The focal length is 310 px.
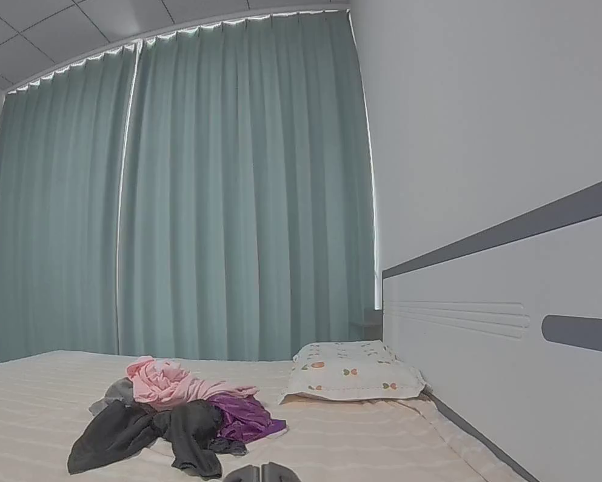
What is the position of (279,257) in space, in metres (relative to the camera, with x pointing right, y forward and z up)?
(-0.132, 1.940, -0.099)

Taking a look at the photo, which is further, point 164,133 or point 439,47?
point 164,133

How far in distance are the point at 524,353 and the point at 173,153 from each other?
2.20 m

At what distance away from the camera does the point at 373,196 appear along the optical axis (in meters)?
1.98

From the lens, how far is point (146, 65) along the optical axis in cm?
224.1

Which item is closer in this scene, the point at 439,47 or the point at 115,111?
the point at 439,47

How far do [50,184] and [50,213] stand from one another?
259mm

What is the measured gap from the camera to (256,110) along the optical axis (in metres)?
2.12

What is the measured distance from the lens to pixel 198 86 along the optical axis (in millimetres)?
2175

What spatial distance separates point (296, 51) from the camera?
2.20m

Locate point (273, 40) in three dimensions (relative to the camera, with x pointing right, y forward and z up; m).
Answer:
(-0.164, 2.227, 1.517)

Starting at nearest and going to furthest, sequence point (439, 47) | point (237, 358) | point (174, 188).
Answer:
point (439, 47), point (237, 358), point (174, 188)

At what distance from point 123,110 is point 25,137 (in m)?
1.12

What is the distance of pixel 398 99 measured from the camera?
4.274 ft

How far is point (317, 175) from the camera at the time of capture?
2.03 metres

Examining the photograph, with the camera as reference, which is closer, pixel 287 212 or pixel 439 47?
pixel 439 47

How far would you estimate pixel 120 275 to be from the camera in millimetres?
1923

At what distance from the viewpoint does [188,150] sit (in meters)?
2.08

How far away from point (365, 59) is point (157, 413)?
2174 millimetres

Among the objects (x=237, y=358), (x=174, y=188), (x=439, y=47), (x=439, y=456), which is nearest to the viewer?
(x=439, y=456)

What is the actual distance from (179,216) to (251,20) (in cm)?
166.6

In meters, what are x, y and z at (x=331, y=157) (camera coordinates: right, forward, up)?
(0.199, 2.052, 0.538)

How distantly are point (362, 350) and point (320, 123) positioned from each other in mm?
1484
